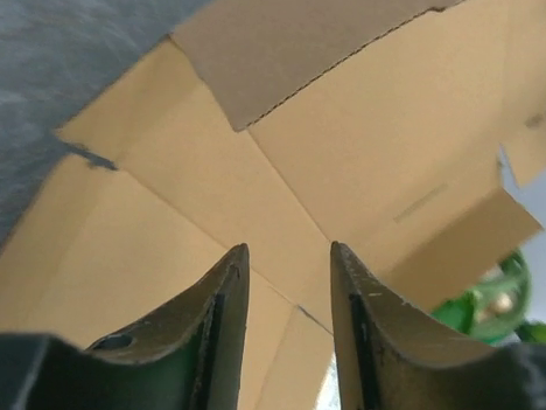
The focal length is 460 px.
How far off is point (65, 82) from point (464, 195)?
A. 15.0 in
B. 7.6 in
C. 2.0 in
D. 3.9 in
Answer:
A
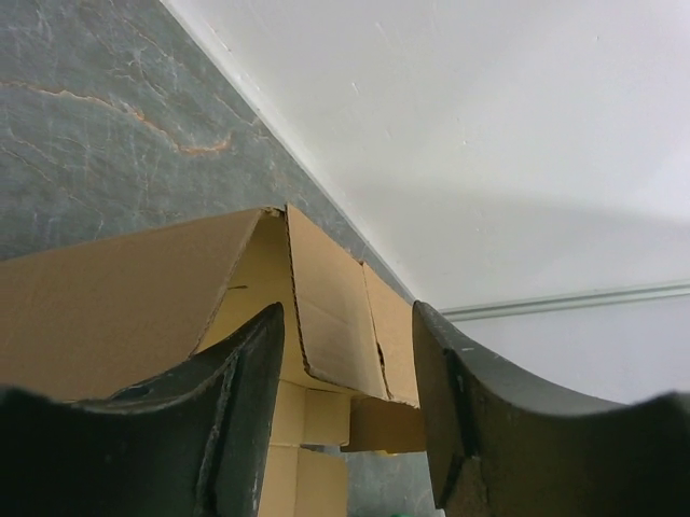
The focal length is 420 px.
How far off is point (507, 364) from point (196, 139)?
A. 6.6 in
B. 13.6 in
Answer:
B
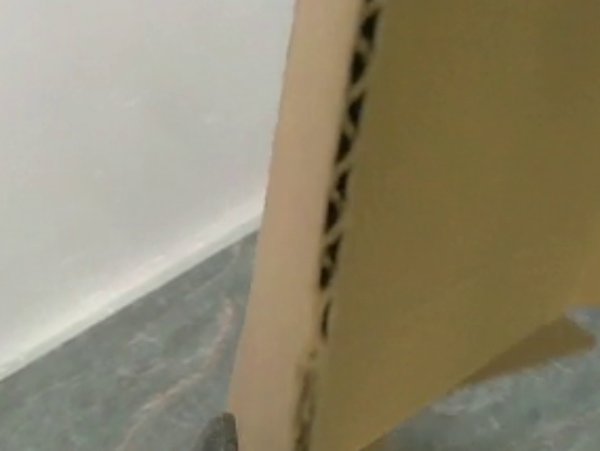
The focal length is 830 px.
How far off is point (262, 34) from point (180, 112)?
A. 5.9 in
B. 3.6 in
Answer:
B
